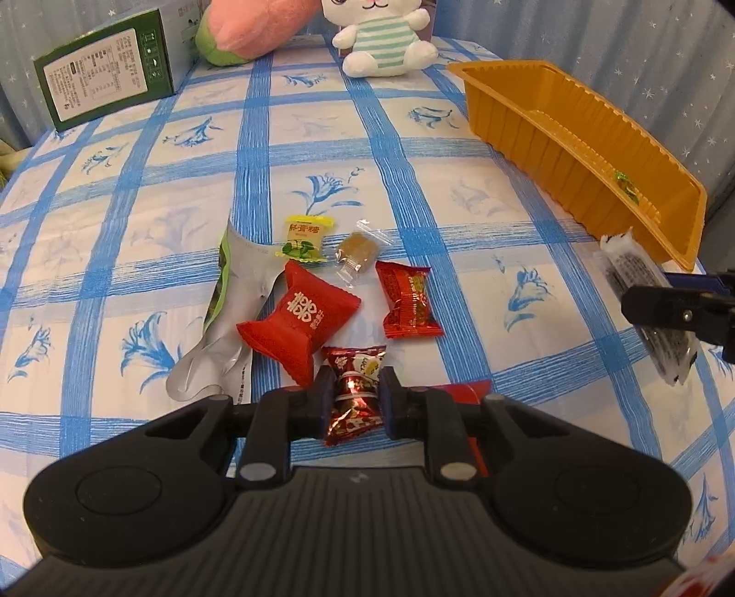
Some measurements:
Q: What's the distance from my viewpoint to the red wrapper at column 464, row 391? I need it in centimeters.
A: 15.3 centimeters.
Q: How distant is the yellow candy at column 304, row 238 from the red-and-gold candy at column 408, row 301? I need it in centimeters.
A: 7.5 centimeters.
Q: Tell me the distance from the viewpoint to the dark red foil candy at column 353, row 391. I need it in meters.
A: 0.141 meters.
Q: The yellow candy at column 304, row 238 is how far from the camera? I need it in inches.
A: 8.3 inches.
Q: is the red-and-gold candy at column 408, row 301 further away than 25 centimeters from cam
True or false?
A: False.
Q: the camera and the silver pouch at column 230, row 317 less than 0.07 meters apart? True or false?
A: False.
